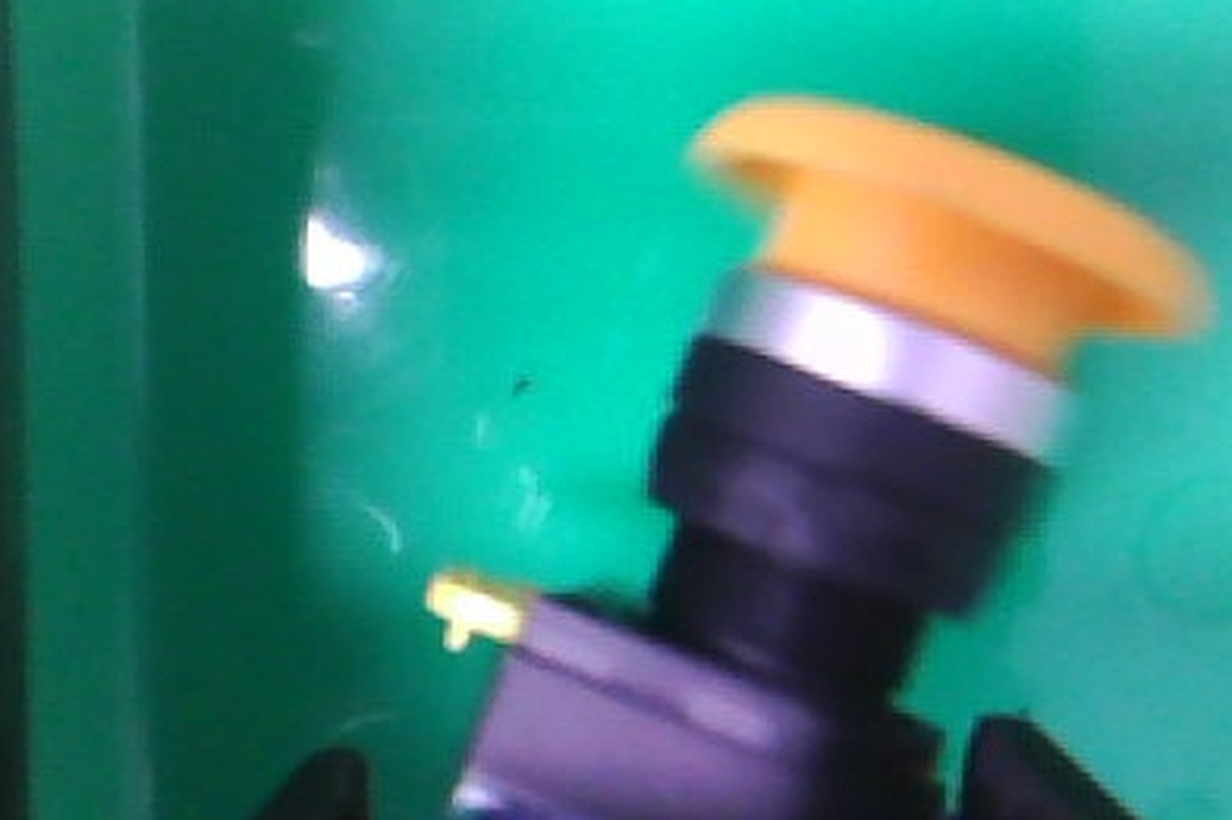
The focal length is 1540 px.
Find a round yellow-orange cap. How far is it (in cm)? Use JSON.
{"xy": [906, 218], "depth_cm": 10.5}
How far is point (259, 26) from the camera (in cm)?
14.3
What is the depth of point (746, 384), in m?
0.106
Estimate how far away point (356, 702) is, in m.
0.153
